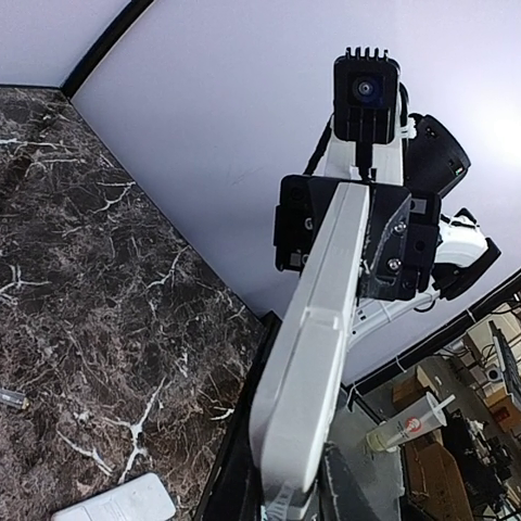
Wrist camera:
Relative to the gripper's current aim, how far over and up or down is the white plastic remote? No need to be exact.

Depth aside, aligning with the white plastic remote needs a move of 14 cm to the left and 25 cm down.

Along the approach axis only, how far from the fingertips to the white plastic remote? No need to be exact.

The axial distance from the jaws to the white plastic remote is 11 cm.

